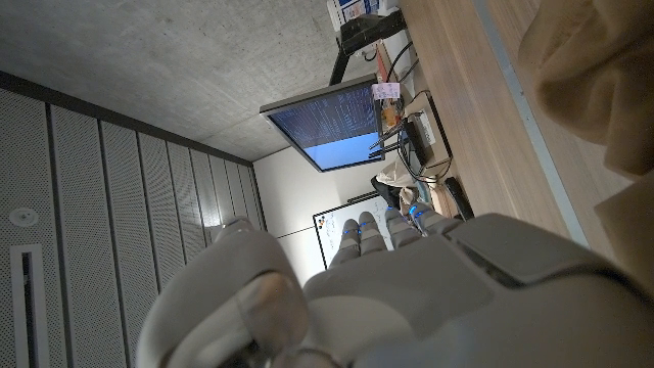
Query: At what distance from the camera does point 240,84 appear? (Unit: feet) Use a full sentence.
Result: Point 240,84 appears at a camera distance of 4.8 ft.
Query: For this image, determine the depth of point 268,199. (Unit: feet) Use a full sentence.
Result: From the viewpoint of this photo, point 268,199 is 8.4 ft away.
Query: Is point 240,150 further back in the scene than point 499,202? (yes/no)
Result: yes
